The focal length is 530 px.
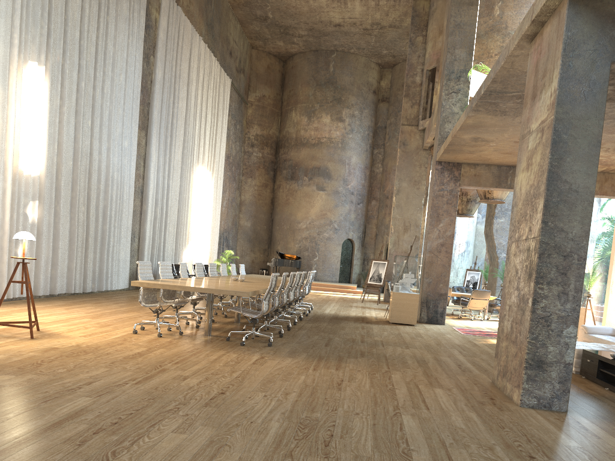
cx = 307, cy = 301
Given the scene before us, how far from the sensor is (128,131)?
1369 cm

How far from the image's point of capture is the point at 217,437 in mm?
3495

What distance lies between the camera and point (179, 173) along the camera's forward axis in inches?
691

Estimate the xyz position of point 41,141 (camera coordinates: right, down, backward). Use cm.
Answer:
(-515, -311, -1022)

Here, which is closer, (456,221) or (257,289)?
(257,289)

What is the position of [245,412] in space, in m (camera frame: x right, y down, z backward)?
(-0.49, 0.86, -4.12)

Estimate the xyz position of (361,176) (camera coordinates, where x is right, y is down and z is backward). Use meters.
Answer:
(2.76, -6.36, -26.82)

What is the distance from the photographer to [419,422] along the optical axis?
4.26 meters

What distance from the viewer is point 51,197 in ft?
34.8

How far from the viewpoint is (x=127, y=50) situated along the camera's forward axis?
13182mm

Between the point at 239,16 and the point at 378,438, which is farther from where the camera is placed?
the point at 239,16

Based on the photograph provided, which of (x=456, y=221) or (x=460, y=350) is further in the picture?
(x=456, y=221)

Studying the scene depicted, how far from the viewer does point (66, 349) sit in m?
5.95

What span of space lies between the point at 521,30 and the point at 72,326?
686cm

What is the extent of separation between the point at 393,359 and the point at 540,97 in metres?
3.57

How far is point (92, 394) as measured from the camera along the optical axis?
13.9 ft

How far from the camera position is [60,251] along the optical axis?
1100 centimetres

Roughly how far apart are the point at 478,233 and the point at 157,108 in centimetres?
1796

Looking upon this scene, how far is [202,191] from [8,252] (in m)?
11.0

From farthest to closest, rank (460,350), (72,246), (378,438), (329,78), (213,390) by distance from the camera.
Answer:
(329,78) → (72,246) → (460,350) → (213,390) → (378,438)

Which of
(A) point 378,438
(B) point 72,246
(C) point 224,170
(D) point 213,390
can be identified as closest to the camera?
(A) point 378,438

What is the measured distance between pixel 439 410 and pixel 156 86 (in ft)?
45.2

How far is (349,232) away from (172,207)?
11.5 m
